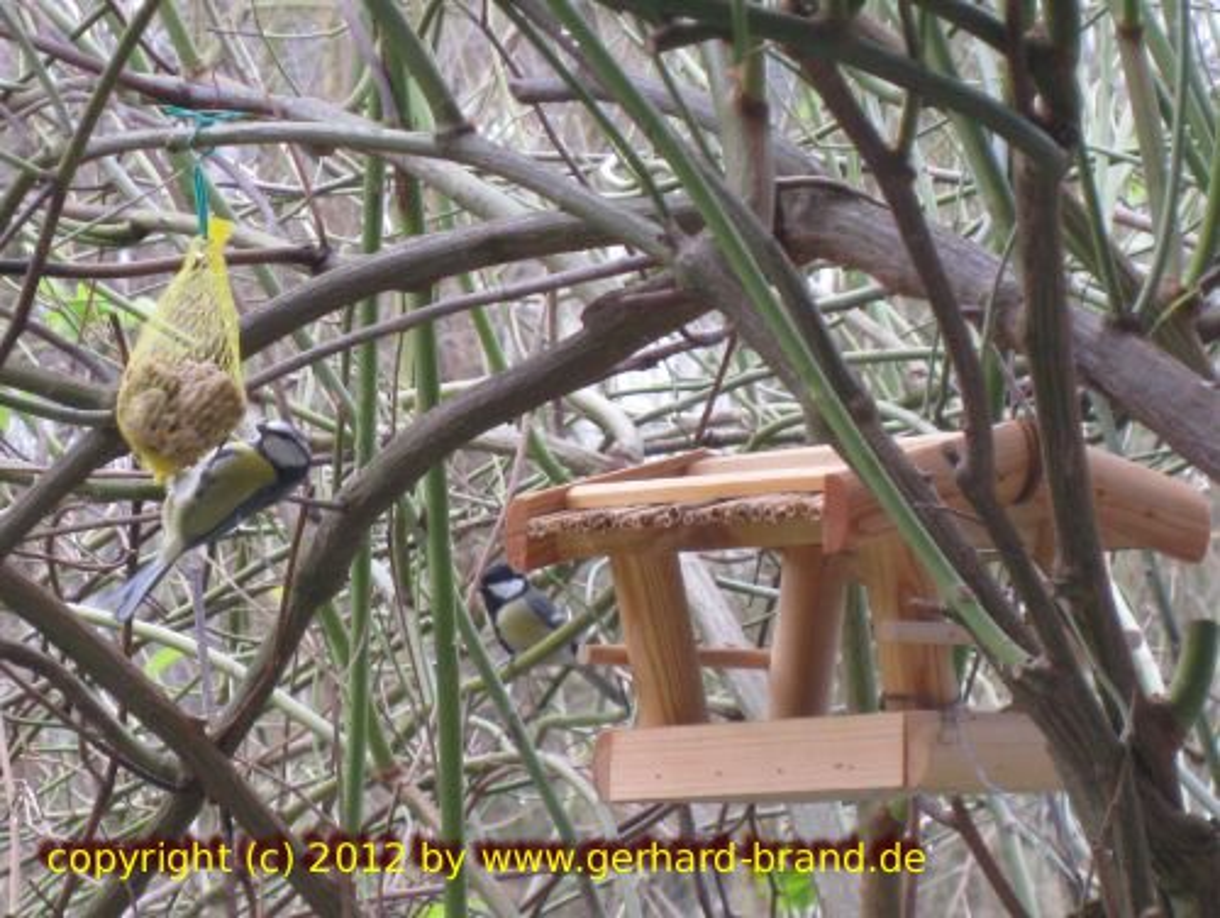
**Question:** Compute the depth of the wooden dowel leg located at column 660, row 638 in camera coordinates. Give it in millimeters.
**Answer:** The camera is 1803 millimeters from the wooden dowel leg located at column 660, row 638.

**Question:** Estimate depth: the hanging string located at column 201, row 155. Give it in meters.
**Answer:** 1.781 meters.

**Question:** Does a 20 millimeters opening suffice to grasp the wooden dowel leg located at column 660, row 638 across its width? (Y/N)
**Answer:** N

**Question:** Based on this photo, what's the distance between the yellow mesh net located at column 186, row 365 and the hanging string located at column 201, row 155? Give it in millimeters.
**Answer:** It's about 201 millimeters.

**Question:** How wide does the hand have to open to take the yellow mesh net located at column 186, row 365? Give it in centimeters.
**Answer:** My estimate is 6.3 centimeters.

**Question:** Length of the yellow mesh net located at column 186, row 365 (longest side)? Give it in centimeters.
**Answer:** My estimate is 15.3 centimeters.

